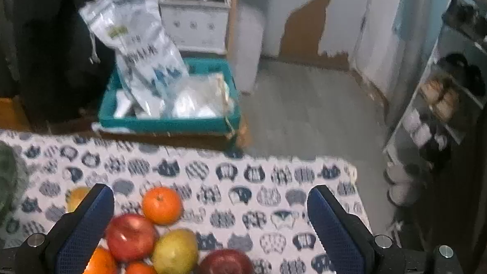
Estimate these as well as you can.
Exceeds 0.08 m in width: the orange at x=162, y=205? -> no
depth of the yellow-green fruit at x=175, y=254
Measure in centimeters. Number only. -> 28.9
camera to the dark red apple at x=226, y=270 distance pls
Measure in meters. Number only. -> 0.275
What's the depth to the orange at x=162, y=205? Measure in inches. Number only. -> 13.9
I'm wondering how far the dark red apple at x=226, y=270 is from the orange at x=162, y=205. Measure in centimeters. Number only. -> 13.4
